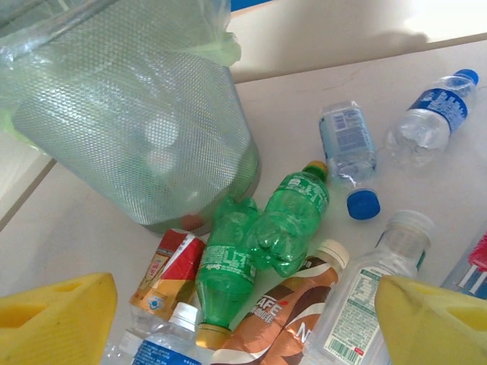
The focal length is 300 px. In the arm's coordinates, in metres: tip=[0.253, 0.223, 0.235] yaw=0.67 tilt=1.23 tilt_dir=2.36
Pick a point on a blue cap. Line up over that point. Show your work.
Blue cap: pixel (362, 201)
Where the gripper would land: below the image
Gap right in the image ≈ 0.066 m
Gap up in the image ≈ 0.157 m
Image right, in the arm's axes = (cos(yaw), sin(yaw)) = (cos(0.67), sin(0.67)) = (0.784, 0.621)
Image up, in the arm's axes = (-sin(yaw), cos(yaw)) = (-0.621, 0.784)
Move = gap right × image right + gap up × image up = 0.066 × (0.784, 0.621) + 0.157 × (-0.621, 0.784) = (-0.046, 0.164) m
Goal = tip + move = (0.253, 0.223) + (-0.046, 0.164) = (0.207, 0.387) m
Length of the move = √((-0.046)² + 0.164²) = 0.170 m
Lined up before moving (within 0.02 m)? 0.170 ≥ 0.02, so no
